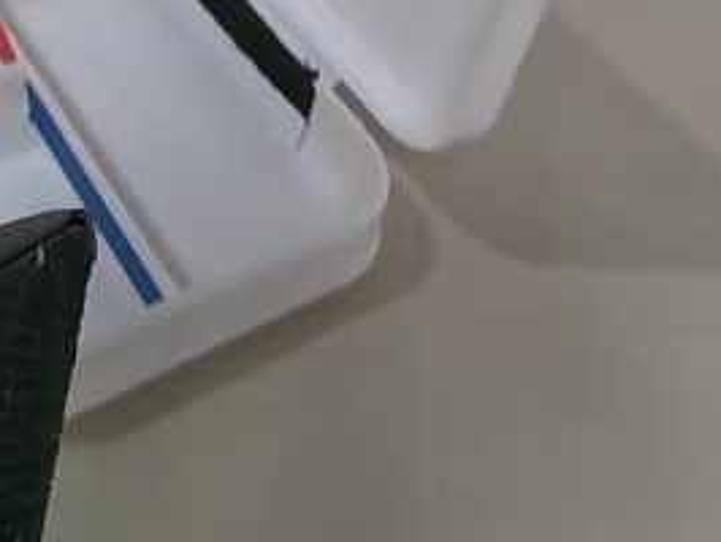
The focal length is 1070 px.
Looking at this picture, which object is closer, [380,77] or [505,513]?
[505,513]

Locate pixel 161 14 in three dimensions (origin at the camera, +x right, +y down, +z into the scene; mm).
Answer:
(-46, -59, 240)

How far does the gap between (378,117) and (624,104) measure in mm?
66

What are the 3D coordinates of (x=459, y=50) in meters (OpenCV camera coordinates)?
(0.019, -0.043, 0.203)

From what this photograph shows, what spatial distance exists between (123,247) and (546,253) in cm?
8.4

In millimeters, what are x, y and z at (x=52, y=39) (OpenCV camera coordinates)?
(-67, -51, 229)

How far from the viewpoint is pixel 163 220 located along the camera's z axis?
0.671 feet

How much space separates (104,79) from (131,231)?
0.05 metres

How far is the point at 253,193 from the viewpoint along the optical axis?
0.21 meters

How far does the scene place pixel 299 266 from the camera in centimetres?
19.7

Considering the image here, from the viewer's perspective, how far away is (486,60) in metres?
0.20

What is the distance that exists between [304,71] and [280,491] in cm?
9.0

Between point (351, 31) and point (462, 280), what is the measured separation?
0.06 meters

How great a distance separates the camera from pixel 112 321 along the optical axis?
0.19 metres

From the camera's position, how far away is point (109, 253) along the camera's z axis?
199 mm

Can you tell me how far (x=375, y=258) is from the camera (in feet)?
0.69

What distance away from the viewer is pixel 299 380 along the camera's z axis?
0.630 ft

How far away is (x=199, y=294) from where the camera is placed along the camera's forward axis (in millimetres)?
186

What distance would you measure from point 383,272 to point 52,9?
3.83 inches
